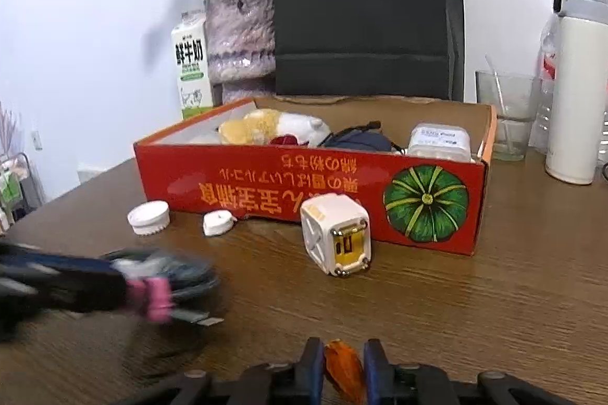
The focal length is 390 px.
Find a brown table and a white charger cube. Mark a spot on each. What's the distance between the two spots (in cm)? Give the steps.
Brown table: at (551, 323), depth ≈ 20.1 cm
White charger cube: at (335, 240), depth ≈ 23.8 cm
Offset across the image ≈ 13.6 cm
Depth offset = 23.8 - 20.1 = 3.7 cm
Distance = √(offset across the image² + depth offset²) = √(13.6² + 3.7²) = 14.1 cm
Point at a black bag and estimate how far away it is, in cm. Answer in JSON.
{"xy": [369, 5], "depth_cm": 40.7}
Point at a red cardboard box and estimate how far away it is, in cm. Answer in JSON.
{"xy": [260, 193], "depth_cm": 29.9}
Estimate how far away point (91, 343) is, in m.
0.202
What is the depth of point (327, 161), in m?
0.261
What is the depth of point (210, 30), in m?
0.500
